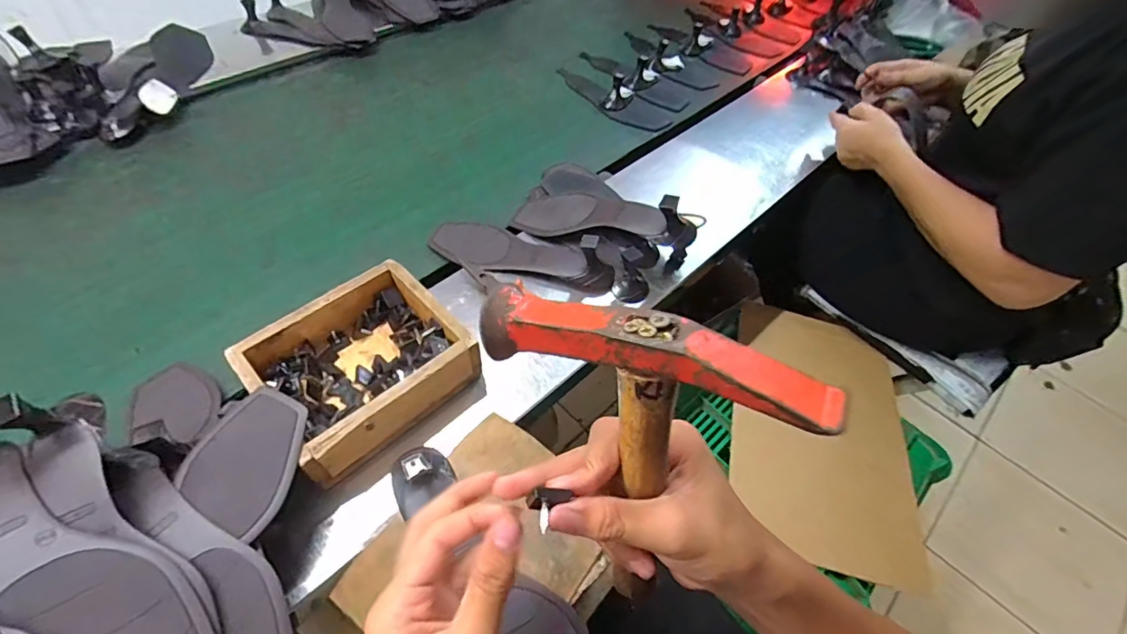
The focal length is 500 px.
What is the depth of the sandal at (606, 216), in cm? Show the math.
Edges: (525, 201), (689, 245)
Real size ~ 21.9 cm
Apparent size = sqrt((689 - 525)**2 + (245 - 201)**2) = 170 px
Distance = focal length * real size / apparent size = 500 * 21.9 / 170 = 64.4 cm
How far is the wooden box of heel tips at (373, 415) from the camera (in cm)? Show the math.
Edges: (298, 465), (477, 340)
Real size ~ 21.2 cm
Apparent size = sqrt((477 - 298)**2 + (465 - 340)**2) = 218 px
Distance = focal length * real size / apparent size = 500 * 21.2 / 218 = 48.6 cm
